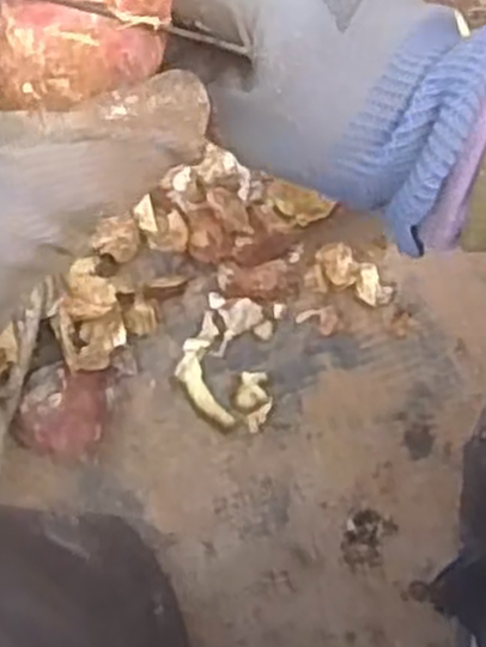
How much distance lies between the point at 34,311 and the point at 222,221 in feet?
0.465

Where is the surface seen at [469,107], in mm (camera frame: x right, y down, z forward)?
(65, -62, 268)

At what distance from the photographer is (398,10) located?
0.928 feet

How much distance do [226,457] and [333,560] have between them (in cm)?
10.3

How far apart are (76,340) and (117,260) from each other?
64 millimetres

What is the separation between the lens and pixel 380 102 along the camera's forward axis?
0.896ft

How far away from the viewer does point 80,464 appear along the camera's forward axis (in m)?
0.703

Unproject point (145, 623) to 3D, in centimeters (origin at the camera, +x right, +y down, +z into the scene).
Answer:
(-5.4, 16.9, 57.4)

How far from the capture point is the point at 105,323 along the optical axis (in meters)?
0.699

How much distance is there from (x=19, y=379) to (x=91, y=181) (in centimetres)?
44.7

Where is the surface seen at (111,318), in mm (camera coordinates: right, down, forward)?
(-93, -5, 699)

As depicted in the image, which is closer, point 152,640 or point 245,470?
point 152,640

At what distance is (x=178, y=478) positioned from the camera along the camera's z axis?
0.708 m

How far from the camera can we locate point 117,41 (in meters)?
0.247

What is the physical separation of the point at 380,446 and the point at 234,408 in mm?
108

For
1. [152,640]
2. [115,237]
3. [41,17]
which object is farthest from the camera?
[115,237]

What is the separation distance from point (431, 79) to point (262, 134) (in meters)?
0.052

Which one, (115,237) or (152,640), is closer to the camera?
(152,640)

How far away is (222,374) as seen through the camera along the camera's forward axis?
0.707m

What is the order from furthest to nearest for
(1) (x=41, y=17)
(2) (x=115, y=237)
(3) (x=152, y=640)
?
1. (2) (x=115, y=237)
2. (3) (x=152, y=640)
3. (1) (x=41, y=17)

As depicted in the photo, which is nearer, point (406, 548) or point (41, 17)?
point (41, 17)

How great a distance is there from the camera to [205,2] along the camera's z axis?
27.4cm

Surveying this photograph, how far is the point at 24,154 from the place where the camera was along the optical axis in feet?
0.776
